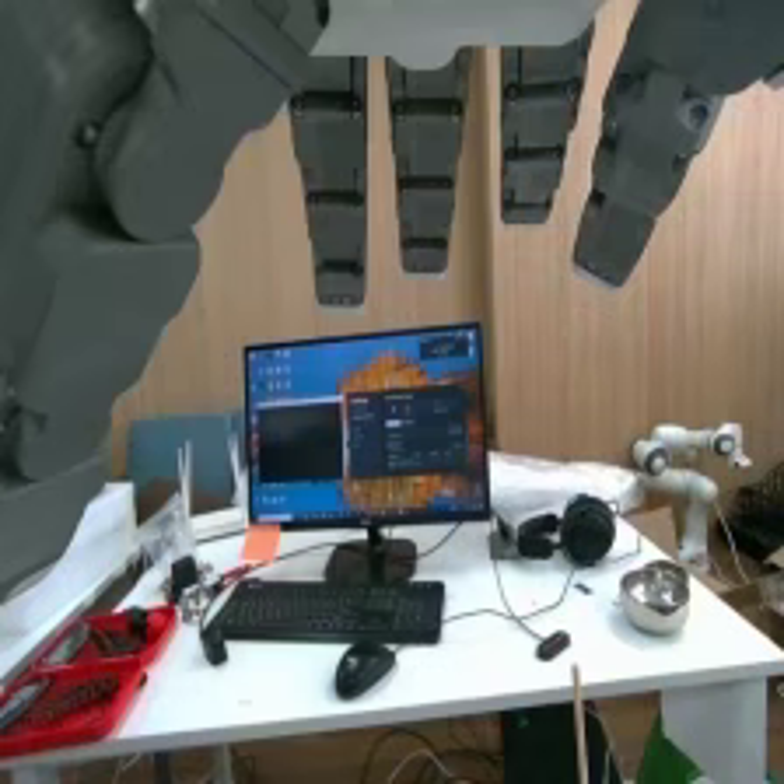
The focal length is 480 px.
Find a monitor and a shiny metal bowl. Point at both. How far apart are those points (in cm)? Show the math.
Monitor: at (372, 435), depth ~ 107.6 cm
Shiny metal bowl: at (656, 596), depth ~ 80.9 cm
Offset across the image ~ 52.9 cm
Depth offset = 107.6 - 80.9 = 26.7 cm
Distance = sqrt(offset across the image**2 + depth offset**2) = sqrt(52.9**2 + 26.7**2) = 59.3 cm
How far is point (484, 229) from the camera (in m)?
2.66
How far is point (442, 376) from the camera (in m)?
1.06
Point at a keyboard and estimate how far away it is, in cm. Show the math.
Position in the image: (407, 614)
Opposite edges: (222, 609), (442, 613)
Span in pixels = sqrt((442 - 222)**2 + (613 - 609)**2) = 220 px
Real span ~ 43.8 cm
Distance from the camera = focal length * real span / span in pixels = 480 * 43.8 / 220 = 95.6 cm
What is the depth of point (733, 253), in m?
2.77
